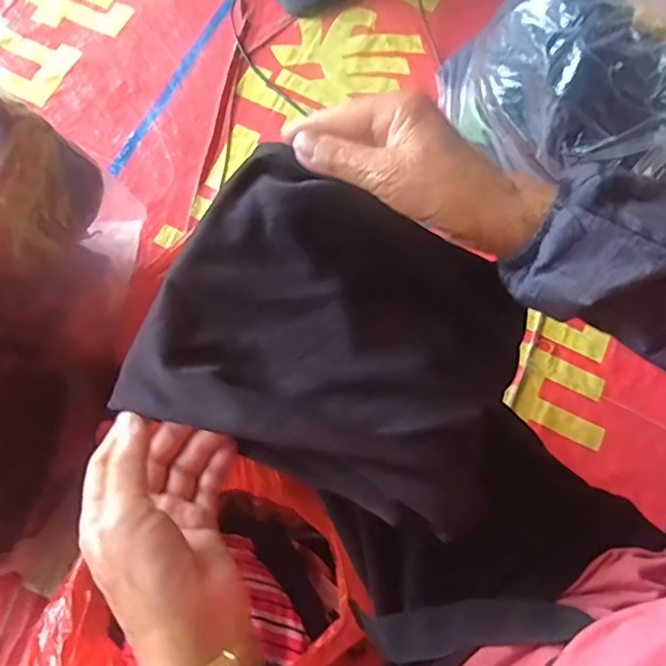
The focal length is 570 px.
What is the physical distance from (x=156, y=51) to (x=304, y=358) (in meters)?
0.927

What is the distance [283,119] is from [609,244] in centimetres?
80.5

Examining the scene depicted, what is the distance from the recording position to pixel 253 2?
108.2cm

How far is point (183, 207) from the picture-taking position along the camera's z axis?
0.934m

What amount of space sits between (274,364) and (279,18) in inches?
38.09

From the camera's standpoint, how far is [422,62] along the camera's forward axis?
3.511ft

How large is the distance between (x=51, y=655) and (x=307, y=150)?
16.21 inches

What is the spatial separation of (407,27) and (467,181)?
0.896 m

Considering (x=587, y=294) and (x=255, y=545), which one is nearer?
(x=587, y=294)

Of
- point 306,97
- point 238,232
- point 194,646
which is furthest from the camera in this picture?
point 306,97

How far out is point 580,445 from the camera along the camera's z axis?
84.5 centimetres

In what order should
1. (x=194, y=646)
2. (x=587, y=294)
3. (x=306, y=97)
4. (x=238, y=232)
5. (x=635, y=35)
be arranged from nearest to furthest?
1. (x=194, y=646)
2. (x=587, y=294)
3. (x=238, y=232)
4. (x=635, y=35)
5. (x=306, y=97)

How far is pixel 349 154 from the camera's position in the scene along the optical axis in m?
0.329

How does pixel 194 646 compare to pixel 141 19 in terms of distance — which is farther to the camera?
pixel 141 19

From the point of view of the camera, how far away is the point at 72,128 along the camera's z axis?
973 millimetres

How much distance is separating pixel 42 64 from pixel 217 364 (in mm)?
952

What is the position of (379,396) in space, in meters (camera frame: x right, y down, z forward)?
(0.027, 0.036, 0.323)

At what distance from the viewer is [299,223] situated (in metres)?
0.350

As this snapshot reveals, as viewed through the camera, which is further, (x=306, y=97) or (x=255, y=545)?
(x=306, y=97)

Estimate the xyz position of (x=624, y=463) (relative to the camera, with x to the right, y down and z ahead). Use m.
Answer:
(0.428, 0.193, 0.838)

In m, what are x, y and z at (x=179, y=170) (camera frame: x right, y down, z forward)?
(-0.258, -0.272, 0.958)

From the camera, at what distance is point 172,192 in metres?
0.943

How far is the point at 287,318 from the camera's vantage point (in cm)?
34.4
